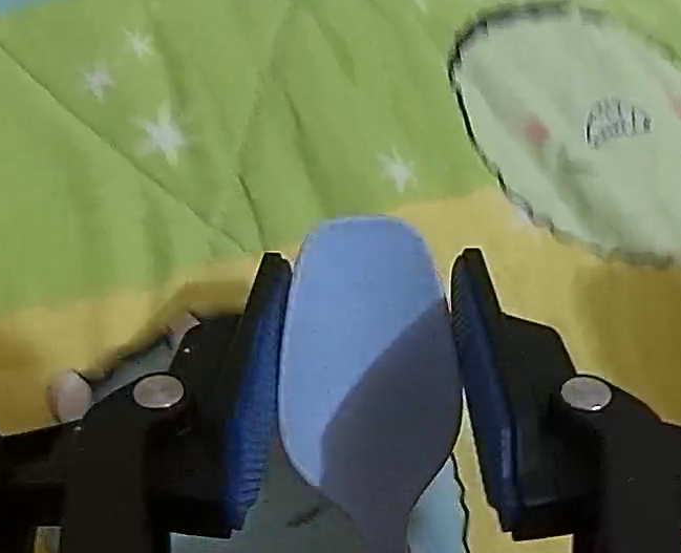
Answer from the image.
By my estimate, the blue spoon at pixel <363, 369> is 4.1 in from the camera.
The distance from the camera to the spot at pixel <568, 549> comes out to 5.6 in.
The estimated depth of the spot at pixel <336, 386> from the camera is 4.0 in.
